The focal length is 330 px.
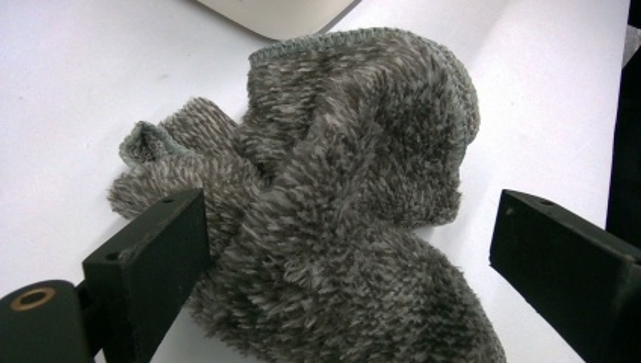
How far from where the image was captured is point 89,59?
191 mm

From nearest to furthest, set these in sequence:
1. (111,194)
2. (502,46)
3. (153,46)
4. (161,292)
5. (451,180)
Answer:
(161,292) < (111,194) < (451,180) < (153,46) < (502,46)

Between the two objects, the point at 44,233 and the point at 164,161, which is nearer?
the point at 164,161

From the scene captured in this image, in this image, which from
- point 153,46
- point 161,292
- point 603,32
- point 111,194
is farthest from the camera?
point 603,32

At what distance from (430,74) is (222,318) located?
8.8 centimetres

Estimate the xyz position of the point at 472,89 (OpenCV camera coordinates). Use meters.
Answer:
(0.058, -0.035, 0.124)

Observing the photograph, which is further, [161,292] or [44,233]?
[44,233]

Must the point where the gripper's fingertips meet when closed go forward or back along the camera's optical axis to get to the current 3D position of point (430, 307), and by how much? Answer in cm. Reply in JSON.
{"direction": "back", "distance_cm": 2.3}

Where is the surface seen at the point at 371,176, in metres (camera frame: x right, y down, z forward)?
(0.018, -0.002, 0.115)

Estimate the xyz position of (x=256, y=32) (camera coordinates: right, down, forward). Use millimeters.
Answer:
(-42, -98, 214)

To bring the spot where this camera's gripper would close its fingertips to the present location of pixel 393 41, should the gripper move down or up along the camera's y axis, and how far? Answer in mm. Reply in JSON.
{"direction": "up", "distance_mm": 50}

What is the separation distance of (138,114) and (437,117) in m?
0.15

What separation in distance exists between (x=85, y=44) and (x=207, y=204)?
0.17 metres

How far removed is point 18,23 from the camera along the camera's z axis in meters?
0.20

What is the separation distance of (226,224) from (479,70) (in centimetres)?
20.9

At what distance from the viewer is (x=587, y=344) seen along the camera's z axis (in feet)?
0.21

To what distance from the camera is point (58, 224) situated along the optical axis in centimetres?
14.6

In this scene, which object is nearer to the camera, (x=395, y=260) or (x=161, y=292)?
(x=161, y=292)

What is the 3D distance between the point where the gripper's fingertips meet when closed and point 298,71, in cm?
5.1

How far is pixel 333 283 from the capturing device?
0.08m

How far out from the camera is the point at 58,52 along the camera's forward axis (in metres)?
0.19

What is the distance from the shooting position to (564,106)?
21.6 centimetres

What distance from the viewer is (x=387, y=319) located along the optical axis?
8.5 centimetres

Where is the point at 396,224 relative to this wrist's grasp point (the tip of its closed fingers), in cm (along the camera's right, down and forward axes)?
(2.1, 1.0, 1.9)

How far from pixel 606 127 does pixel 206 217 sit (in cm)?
25.3

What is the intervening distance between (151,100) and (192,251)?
5.36 inches

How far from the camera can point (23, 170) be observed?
0.512ft
